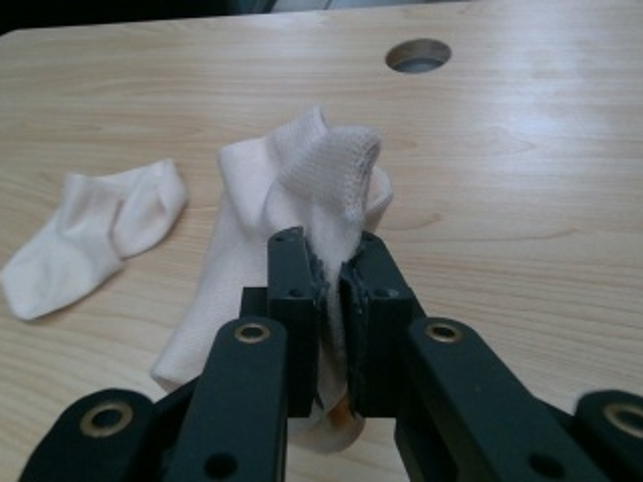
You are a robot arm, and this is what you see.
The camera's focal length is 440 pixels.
- Can u tell how long the cloth @ (113, 217) is
Give it in millimetres. Roughly is fine.
= 132
